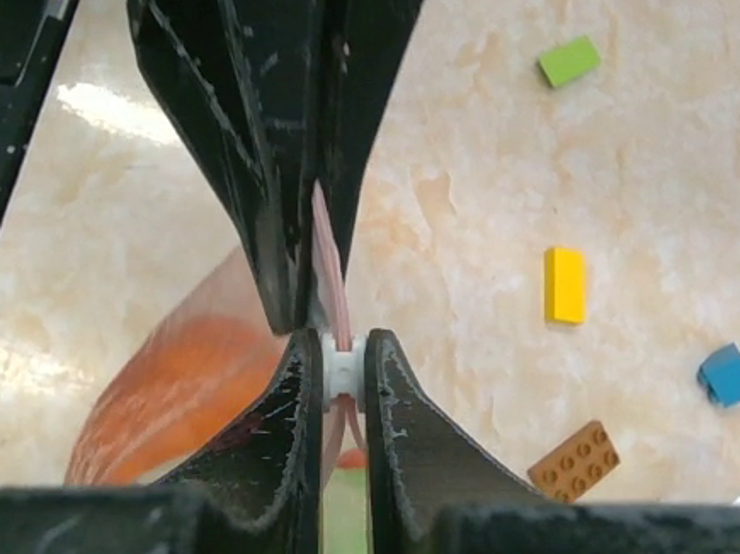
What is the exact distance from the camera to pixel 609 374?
518 millimetres

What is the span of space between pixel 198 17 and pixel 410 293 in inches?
12.86

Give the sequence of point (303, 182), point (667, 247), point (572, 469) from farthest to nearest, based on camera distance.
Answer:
point (667, 247)
point (572, 469)
point (303, 182)

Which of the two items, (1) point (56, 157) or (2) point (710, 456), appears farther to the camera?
(2) point (710, 456)

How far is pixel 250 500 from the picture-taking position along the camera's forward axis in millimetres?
72

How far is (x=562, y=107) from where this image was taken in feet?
1.794

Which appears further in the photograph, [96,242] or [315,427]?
[96,242]

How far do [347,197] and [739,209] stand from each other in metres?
0.548

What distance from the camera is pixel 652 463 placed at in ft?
1.703

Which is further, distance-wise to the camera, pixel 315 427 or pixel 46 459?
pixel 46 459

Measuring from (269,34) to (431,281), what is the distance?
0.355 metres

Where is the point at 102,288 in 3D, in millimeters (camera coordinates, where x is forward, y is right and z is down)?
(396, -144, 6)

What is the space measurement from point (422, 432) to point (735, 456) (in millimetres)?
541

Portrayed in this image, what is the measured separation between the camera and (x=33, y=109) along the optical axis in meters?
0.398

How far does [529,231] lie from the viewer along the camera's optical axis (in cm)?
51.3

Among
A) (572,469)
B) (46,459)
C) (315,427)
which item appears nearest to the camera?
(315,427)

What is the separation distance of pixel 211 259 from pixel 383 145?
0.138 m

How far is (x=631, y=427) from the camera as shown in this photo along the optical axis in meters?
0.518

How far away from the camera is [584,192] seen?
539mm

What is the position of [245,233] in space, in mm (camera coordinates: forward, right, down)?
(173, -29, -10)

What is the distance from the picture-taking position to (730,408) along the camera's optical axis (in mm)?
558

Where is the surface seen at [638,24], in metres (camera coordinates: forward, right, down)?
(0.597, 0.222, -0.209)

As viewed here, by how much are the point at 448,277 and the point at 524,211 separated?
81mm
